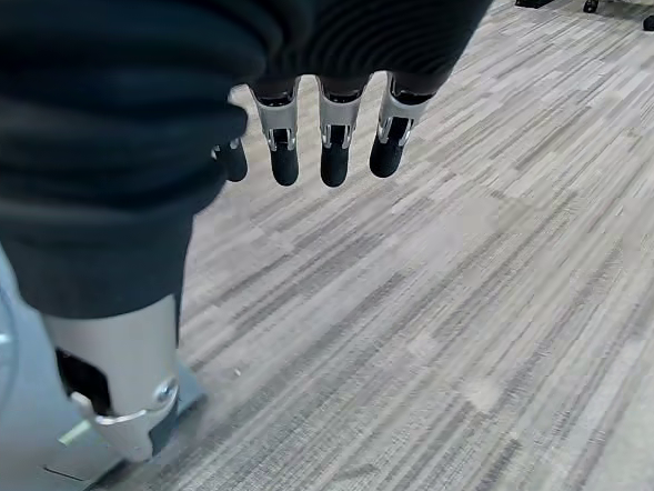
(1) Would you say the spot at (468, 434) is behind the spot at (202, 274), depth-wise, from the camera's view? Return a boolean.
Solution: false
(2) More than 29 cm between the camera and the spot at (268, 413)? Return a boolean.
Solution: true
(3) Give me the depth of the spot at (324, 309). Give it in centimeters.
Solution: ~61.7 cm
(4) Of the spot at (366, 320) and the spot at (182, 381), which sits deeper in the scene?
Solution: the spot at (366, 320)
(5) What is the direct line distance between the spot at (324, 309) and the spot at (429, 150) in centimeters?
Solution: ~58.6 cm
